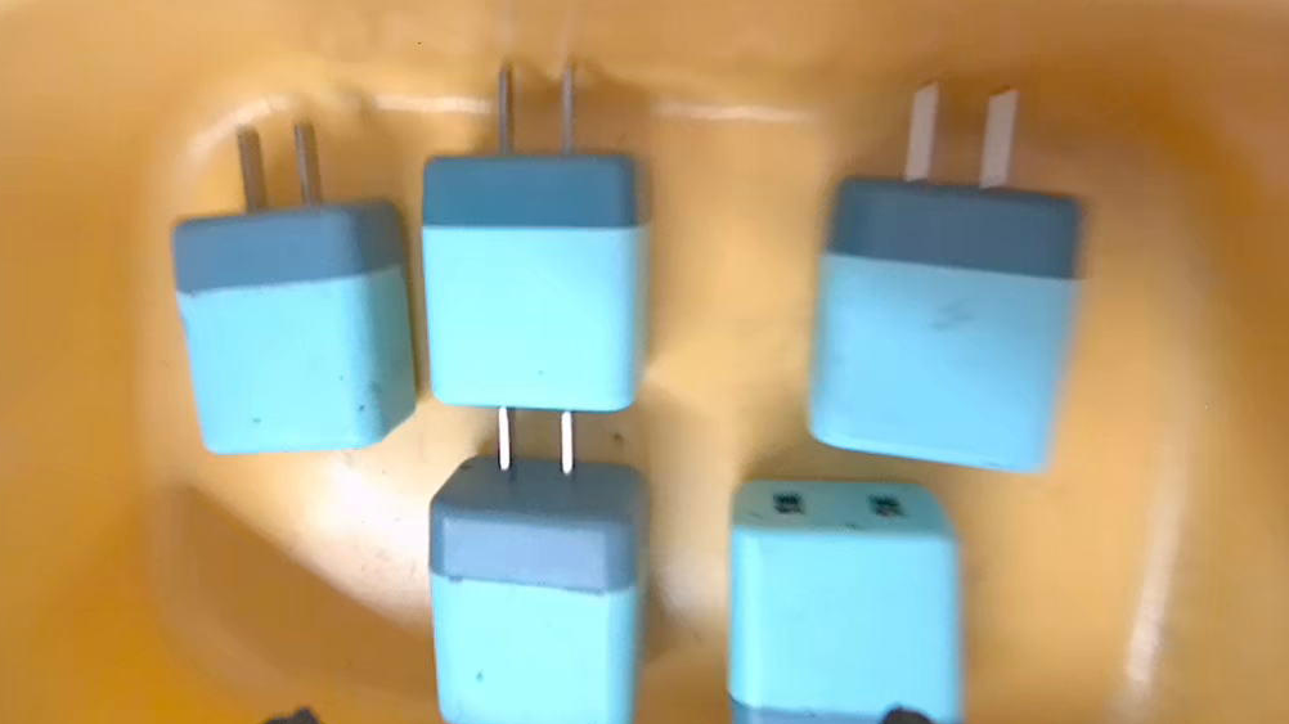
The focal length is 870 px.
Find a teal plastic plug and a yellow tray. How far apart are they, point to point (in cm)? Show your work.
Teal plastic plug: at (946, 316), depth ≈ 13.9 cm
Yellow tray: at (1280, 585), depth ≈ 14.5 cm
Offset in the image plane ≈ 7.2 cm
Depth offset = 14.5 − 13.9 = 0.6 cm
Total distance = √(offset in the image plane² + depth offset²) = √(7.2² + 0.6²) = 7.2 cm
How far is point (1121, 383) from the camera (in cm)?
16.2
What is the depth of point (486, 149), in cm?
17.9
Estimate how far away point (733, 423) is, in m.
0.177
